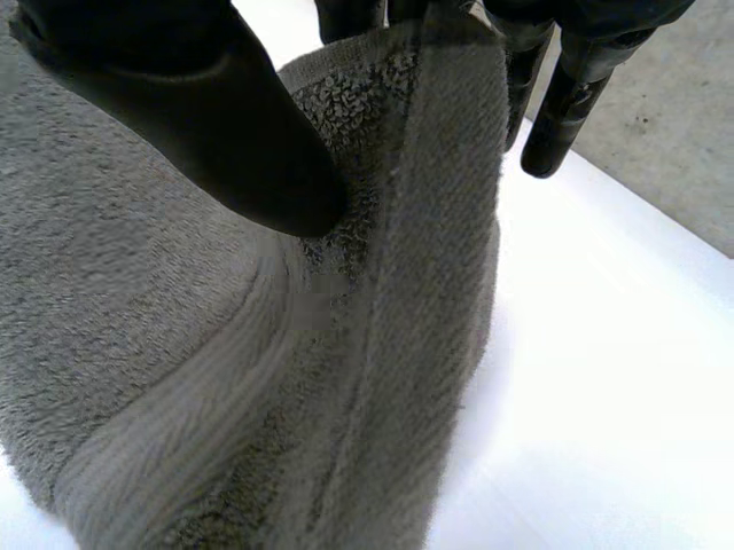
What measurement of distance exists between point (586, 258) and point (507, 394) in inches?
8.05

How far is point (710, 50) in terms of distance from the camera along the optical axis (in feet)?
1.67

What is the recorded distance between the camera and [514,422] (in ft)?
1.10

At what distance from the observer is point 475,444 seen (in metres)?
0.32

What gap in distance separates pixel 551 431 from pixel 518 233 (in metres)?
0.21

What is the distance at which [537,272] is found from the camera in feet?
1.44

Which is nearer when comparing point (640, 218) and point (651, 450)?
point (651, 450)

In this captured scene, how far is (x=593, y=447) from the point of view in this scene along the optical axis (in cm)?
33.8

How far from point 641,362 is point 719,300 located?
0.542ft

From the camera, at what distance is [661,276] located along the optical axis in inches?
19.01

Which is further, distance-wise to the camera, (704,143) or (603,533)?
(704,143)

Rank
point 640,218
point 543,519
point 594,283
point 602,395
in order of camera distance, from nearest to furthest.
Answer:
1. point 543,519
2. point 602,395
3. point 594,283
4. point 640,218

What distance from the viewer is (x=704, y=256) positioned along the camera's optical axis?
20.93 inches

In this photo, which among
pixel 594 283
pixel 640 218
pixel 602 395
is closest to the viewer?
pixel 602 395

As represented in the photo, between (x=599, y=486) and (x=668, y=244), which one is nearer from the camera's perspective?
(x=599, y=486)

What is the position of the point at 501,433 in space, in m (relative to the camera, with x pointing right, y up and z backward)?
(0.101, -0.118, -0.327)

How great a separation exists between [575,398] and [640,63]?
443 millimetres

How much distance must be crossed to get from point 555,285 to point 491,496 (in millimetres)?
217

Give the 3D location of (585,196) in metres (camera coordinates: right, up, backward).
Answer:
(0.270, 0.091, -0.545)

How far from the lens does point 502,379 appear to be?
35.4 cm

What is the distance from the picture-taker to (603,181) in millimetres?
584

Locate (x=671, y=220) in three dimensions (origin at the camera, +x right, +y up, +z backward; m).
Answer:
(0.389, 0.064, -0.565)

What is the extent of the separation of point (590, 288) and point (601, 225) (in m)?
0.11
